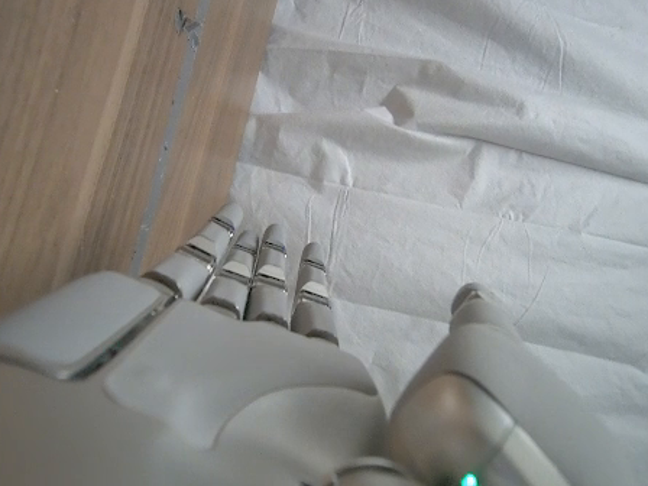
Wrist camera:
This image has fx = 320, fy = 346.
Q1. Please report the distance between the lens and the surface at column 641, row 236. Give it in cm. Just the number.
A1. 57.6

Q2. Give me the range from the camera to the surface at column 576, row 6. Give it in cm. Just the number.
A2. 59.5

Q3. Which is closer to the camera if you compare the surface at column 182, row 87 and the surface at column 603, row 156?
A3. surface at column 182, row 87

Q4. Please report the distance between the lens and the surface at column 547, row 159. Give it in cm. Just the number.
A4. 57.6

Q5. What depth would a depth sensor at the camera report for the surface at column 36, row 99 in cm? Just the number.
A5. 13.1

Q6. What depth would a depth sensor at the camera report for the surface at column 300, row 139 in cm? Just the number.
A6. 54.3

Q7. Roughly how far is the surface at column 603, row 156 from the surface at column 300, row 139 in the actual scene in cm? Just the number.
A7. 54.3

